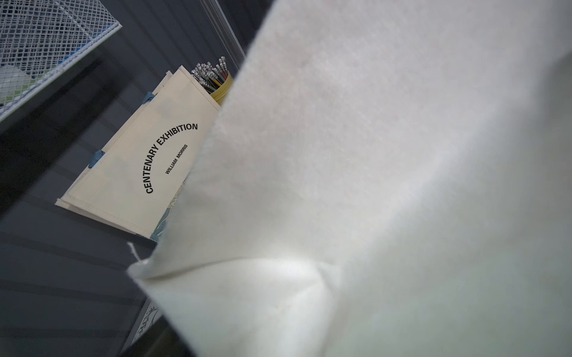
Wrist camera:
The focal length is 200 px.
(1) what depth is the spot at pixel <138, 325> at
Use meters.
Solution: 0.437
(2) What is the distance between the camera and the spot at pixel <81, 107> (meters)?
Solution: 0.377
(3) I'd like the distance from the camera to the spot at pixel <172, 177>. Use meters.
Solution: 0.466
